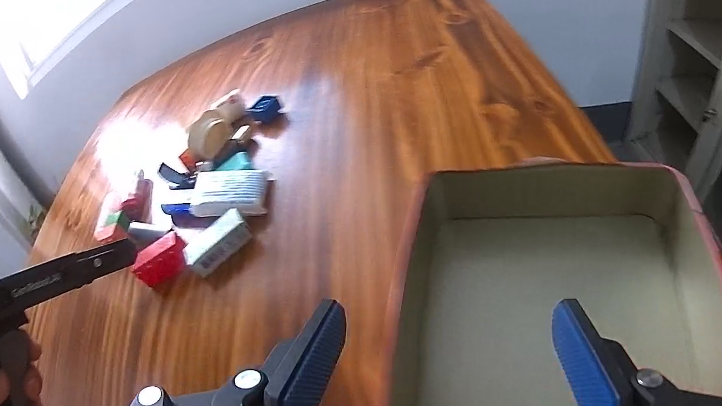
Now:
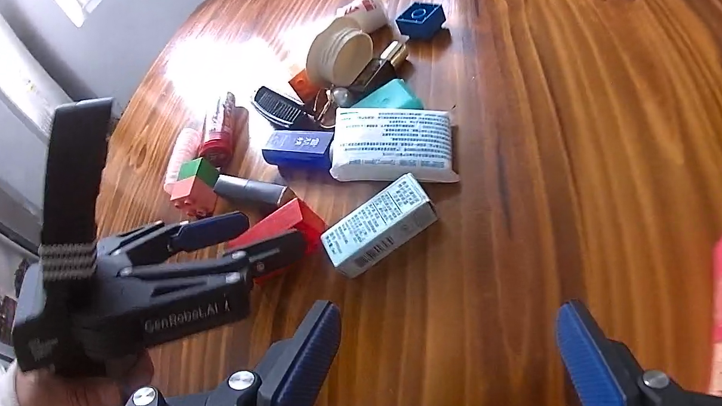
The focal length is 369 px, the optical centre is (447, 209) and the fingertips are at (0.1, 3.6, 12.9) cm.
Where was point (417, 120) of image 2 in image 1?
[244, 176]
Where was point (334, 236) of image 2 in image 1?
[190, 249]
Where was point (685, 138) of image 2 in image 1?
[426, 164]
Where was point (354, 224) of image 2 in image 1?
[201, 240]
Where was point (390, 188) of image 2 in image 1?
[222, 217]
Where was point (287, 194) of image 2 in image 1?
[170, 230]
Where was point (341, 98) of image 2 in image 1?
[208, 167]
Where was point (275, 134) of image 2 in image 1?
[168, 193]
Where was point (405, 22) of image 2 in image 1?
[253, 111]
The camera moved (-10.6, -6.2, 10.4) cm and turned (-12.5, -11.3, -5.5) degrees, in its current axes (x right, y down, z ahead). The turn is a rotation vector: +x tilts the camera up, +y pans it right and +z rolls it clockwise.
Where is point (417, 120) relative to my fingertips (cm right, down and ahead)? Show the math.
Match in image 1: (244, 176)
Lens distortion: too large to triangulate
Depth by eye ~ 22.7 cm
Right of the camera = (x - centre x) * depth / focal length = (417 - 447) * 22.7 / 369 = -1.8 cm
Down from the camera = (y - centre y) * depth / focal length = (120 - 209) * 22.7 / 369 = -5.5 cm
Offset = (right, down, depth) - fingertips = (-1.8, -5.5, 22.7) - (0.1, 3.6, 12.9) = (-1.9, -9.1, 9.8) cm
Is that point where the fingertips would close? no
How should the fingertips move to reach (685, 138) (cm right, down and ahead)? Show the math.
Match in image 1: (426, 164)
Lens distortion: too large to triangulate
Depth by eye ~ 20.4 cm
Right of the camera ~ 15.8 cm
Down from the camera ~ -4.7 cm
Offset = (right, down, depth) - fingertips = (15.8, -4.7, 20.4) - (0.1, 3.6, 12.9) = (15.7, -8.3, 7.5) cm
Is that point where the fingertips would close? no
